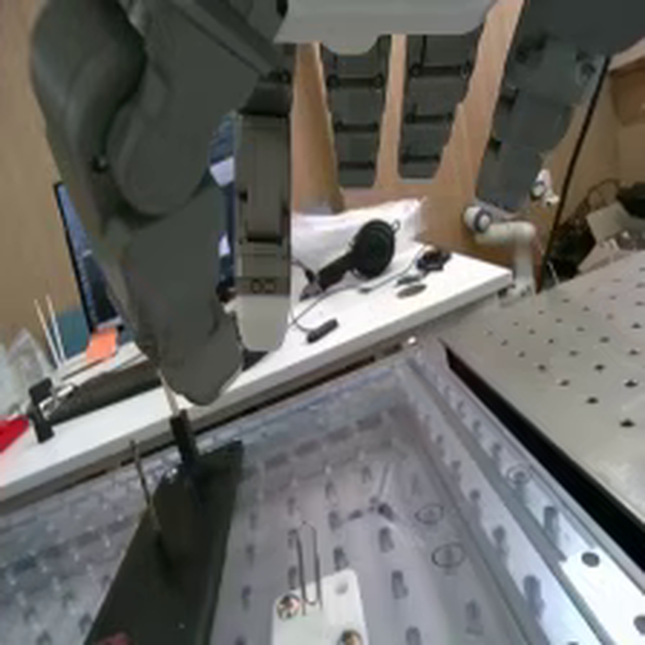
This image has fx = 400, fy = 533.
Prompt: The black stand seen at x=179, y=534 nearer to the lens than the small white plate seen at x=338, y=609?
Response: no

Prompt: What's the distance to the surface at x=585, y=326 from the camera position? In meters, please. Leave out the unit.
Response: 0.315

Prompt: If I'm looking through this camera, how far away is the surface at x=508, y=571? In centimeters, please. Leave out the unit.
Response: 16.7

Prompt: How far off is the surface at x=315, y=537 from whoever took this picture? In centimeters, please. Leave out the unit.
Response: 22.1

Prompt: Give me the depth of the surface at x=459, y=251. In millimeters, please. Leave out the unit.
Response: 2613

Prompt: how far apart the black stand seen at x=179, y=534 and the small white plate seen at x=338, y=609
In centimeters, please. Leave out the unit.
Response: 12.8

